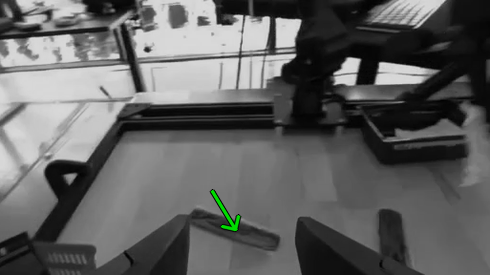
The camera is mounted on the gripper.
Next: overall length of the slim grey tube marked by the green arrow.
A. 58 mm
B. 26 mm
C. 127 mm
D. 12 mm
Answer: C.
